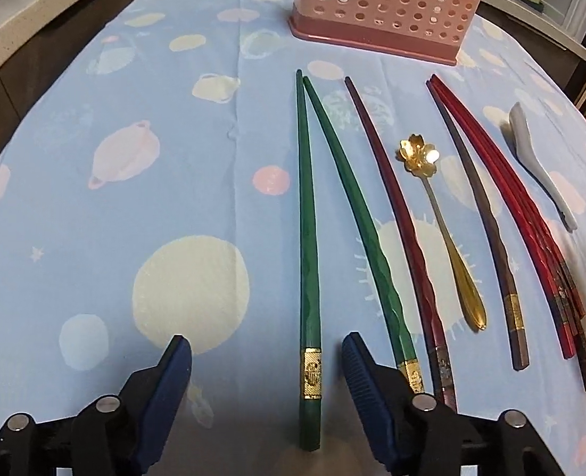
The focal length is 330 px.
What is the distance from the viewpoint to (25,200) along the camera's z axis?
14.5 centimetres

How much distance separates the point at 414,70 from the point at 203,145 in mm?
216

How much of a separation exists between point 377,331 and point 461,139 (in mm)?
159

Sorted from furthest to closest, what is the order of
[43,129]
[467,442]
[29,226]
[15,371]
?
1. [43,129]
2. [29,226]
3. [15,371]
4. [467,442]

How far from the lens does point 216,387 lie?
0.369ft

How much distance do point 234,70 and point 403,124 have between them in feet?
0.426

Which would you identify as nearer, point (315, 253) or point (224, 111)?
point (315, 253)

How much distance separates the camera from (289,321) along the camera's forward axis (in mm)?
130

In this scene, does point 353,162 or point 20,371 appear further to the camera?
point 353,162

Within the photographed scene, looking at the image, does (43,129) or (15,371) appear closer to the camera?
(15,371)

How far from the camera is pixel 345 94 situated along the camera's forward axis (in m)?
0.221

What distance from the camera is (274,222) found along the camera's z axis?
155 millimetres

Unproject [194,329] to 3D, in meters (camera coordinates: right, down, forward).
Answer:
(-0.039, 0.037, 0.123)

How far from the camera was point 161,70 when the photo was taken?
218mm

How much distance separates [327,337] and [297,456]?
0.163 feet

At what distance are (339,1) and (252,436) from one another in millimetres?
322

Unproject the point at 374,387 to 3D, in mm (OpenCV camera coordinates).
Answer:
(24, 43, 86)

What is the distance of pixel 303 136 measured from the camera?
187mm

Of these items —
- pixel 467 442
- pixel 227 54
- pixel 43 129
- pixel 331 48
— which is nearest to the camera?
pixel 467 442

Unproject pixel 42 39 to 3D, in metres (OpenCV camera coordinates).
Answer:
(-0.315, -0.268, 0.272)

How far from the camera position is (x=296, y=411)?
0.112 metres

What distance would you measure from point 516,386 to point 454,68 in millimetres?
310

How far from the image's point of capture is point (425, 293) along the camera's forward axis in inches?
5.63
